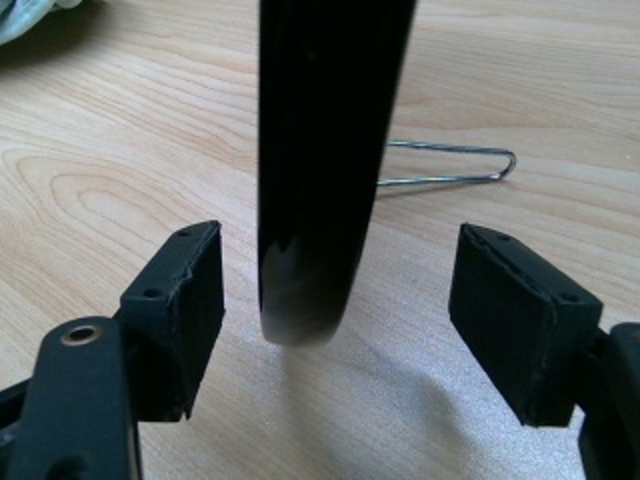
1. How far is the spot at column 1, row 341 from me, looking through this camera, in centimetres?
13.9cm
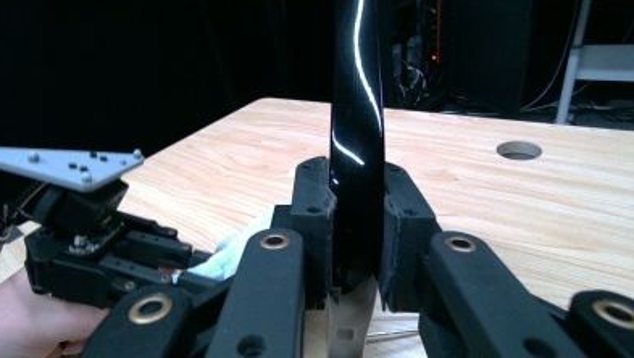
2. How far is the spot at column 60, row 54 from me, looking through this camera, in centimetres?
93.8cm
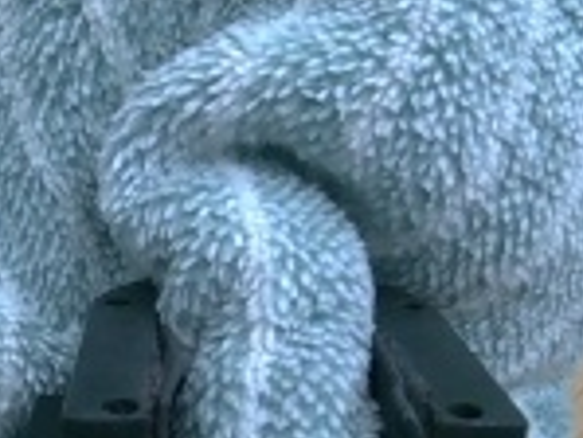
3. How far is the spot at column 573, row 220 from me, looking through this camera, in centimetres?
9.1cm
